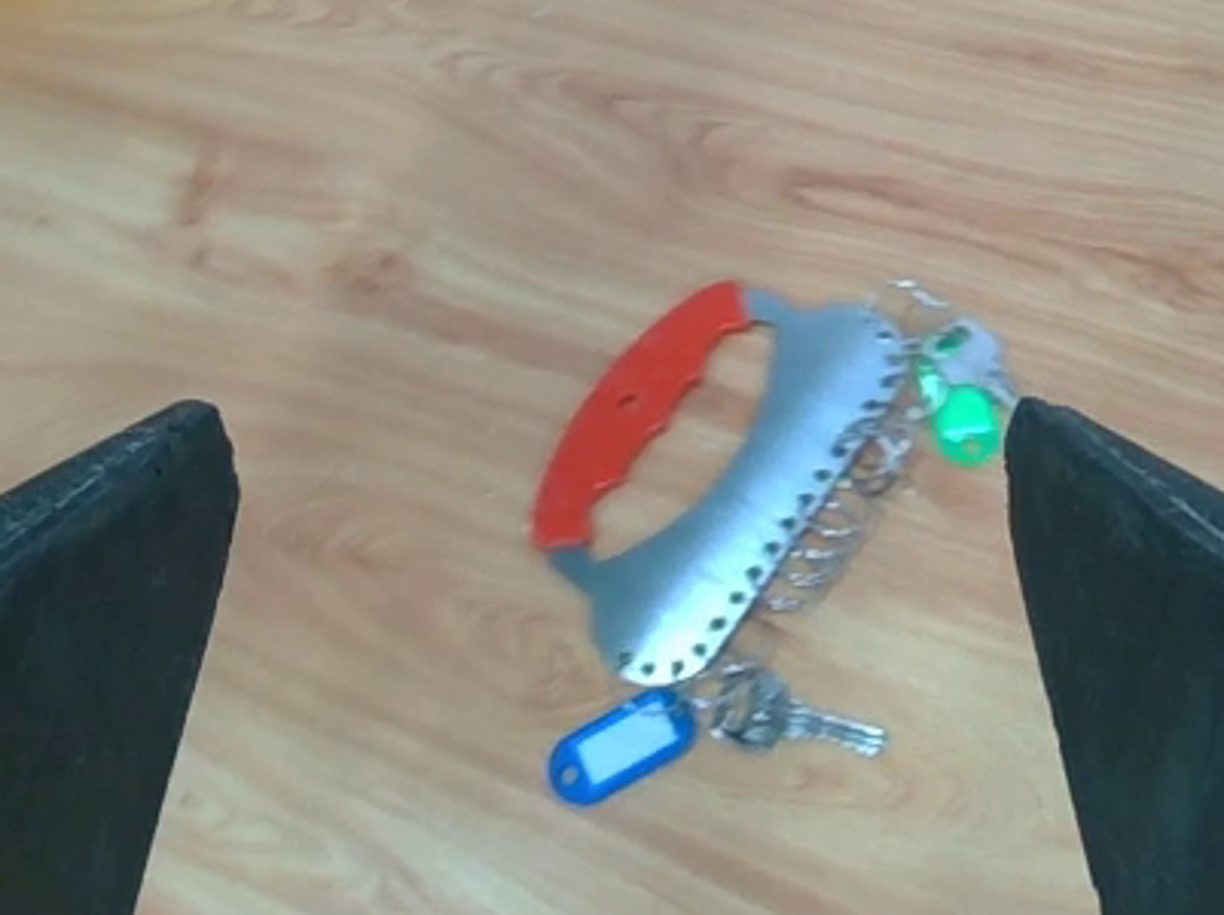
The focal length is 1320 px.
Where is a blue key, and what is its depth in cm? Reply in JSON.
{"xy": [636, 739], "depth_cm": 40.6}
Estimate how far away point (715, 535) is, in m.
0.434
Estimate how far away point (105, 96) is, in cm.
56.5
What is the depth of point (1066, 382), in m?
0.444
